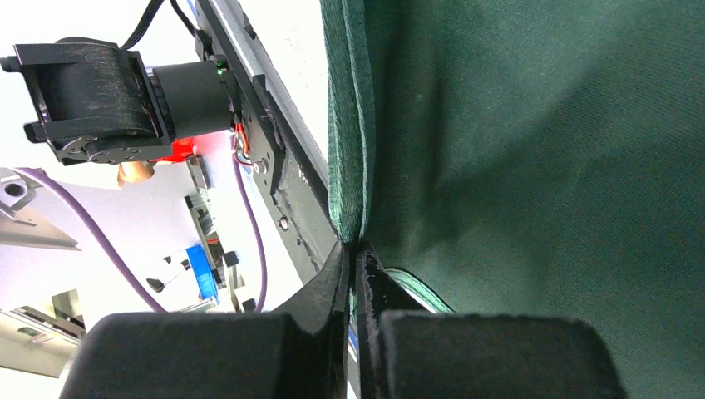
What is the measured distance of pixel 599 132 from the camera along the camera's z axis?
0.275 feet

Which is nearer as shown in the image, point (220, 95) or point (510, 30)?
point (510, 30)

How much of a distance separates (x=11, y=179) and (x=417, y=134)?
2.878 ft

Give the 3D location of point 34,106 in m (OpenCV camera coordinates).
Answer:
(-0.215, -0.065, 0.238)

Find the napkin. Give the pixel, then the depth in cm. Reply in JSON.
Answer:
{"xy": [541, 166], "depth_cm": 9.9}

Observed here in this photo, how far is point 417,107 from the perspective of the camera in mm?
133

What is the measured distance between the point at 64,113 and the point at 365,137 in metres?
0.241

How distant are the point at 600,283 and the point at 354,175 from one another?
0.080 metres

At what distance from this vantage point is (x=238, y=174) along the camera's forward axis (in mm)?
419

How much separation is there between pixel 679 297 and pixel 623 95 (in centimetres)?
4.7

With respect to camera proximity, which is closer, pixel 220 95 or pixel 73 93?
pixel 73 93

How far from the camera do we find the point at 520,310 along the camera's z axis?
123mm

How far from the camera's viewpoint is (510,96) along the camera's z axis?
10.1cm

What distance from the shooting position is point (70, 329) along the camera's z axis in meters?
4.742

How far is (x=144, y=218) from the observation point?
2.074 meters

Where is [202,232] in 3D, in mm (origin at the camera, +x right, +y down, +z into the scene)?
(-945, 177, 2207)

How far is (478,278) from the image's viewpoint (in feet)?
0.443

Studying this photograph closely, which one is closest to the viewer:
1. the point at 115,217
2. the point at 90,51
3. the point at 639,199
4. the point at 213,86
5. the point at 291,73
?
the point at 639,199
